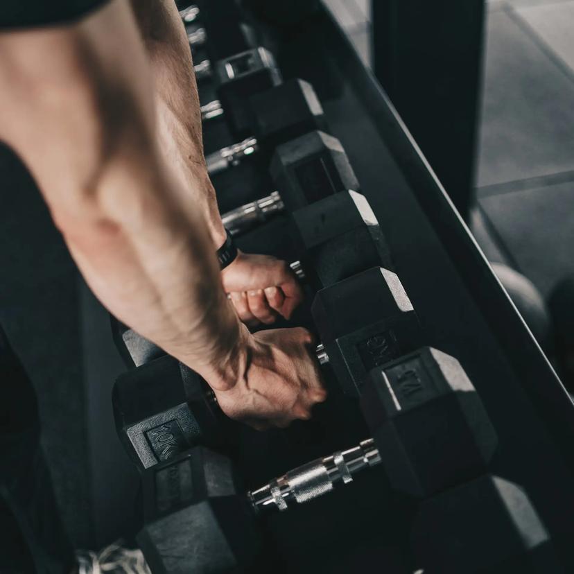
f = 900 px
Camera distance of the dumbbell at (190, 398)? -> 78.6 cm.
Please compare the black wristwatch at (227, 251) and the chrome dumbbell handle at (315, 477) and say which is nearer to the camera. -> The chrome dumbbell handle.
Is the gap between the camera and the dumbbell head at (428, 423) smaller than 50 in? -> Yes.
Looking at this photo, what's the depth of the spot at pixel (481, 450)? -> 69.8 cm.
